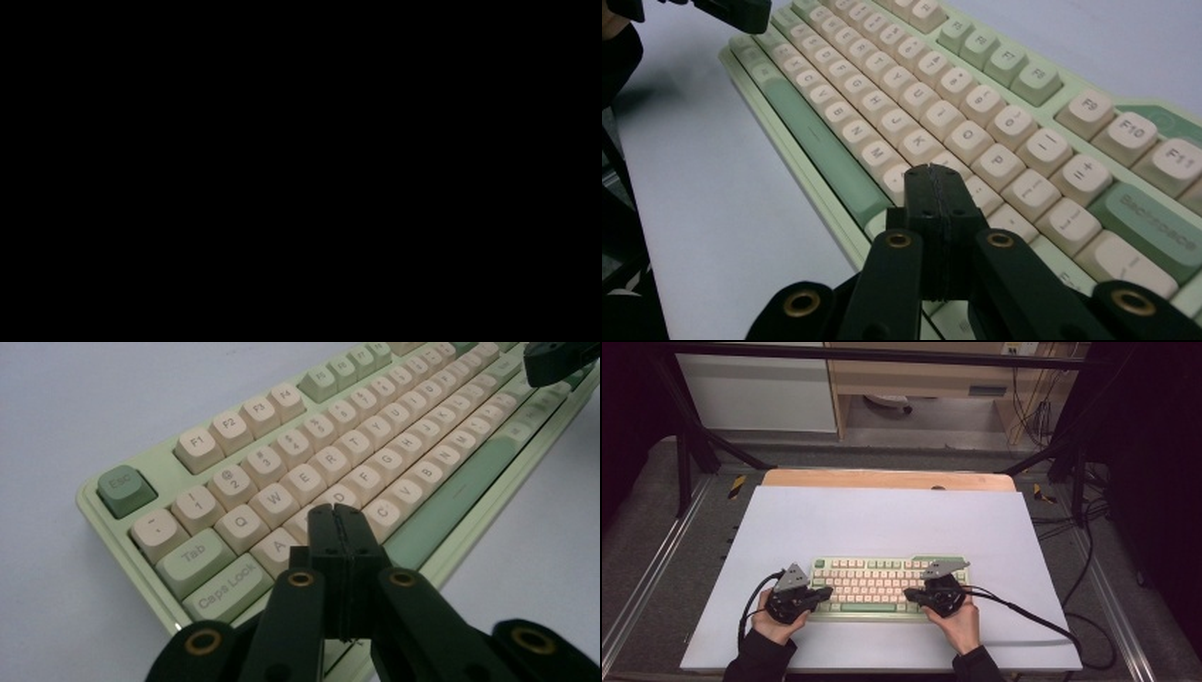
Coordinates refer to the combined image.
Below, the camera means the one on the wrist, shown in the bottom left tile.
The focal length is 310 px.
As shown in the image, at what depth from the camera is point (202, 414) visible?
21.1cm

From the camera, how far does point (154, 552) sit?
121 mm

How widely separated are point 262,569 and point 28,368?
246 mm

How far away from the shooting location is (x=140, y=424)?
0.20 metres

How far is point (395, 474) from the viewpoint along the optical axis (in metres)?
0.16

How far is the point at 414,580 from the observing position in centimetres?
7.0

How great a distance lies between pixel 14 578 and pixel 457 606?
0.21 m

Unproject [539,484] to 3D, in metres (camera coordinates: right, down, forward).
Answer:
(0.159, -0.018, 0.200)

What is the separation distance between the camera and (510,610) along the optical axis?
15.1cm

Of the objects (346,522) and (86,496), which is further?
(86,496)

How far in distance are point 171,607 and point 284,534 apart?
0.05 m

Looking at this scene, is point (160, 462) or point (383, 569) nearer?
point (383, 569)

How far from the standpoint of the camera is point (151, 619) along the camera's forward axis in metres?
0.14

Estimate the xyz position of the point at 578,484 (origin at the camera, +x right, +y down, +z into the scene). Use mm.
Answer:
(187, -18, 203)

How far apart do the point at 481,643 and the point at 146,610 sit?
13.5cm

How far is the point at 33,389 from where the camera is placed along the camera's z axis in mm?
212

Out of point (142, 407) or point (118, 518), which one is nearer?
point (118, 518)

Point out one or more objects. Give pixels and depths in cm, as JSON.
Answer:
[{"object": "keys", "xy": [305, 479], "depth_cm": 14.7}]
